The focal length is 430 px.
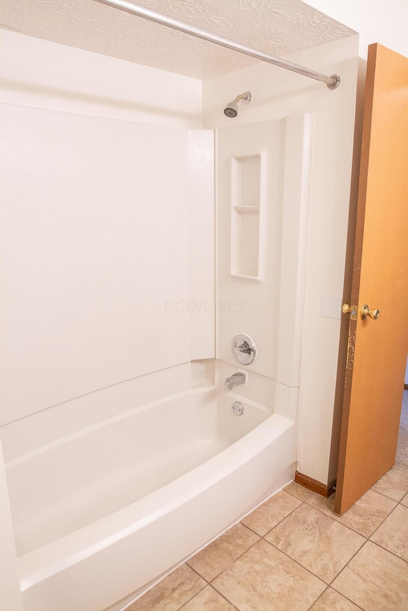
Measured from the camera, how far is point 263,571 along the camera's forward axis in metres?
1.75

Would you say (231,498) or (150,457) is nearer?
(231,498)

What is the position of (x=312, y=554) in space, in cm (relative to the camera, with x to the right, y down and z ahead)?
(46, 106, 183)

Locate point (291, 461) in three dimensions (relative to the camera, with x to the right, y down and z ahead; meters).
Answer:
(0.45, 0.81, 2.24)

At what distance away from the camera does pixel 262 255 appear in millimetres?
2191

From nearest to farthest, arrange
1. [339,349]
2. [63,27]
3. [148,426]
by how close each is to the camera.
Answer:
[63,27] → [339,349] → [148,426]

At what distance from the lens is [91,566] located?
1387mm

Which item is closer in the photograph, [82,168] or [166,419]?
[82,168]

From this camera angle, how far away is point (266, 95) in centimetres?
207

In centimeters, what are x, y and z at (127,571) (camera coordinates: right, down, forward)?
(-26, 91, 148)

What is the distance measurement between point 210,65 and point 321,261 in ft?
3.63

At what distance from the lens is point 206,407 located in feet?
8.44

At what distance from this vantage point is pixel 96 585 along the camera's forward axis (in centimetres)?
141

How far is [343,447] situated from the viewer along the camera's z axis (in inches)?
77.3

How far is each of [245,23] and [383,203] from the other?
89 cm

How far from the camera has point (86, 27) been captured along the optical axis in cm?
166

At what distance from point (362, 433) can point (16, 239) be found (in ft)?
5.83

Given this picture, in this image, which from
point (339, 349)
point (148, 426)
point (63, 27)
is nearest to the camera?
point (63, 27)

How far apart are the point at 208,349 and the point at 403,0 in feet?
6.35

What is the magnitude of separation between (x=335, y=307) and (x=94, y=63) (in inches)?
61.1

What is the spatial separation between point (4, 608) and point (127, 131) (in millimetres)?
1858

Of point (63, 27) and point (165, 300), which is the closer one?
point (63, 27)

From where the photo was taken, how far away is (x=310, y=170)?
6.42 ft
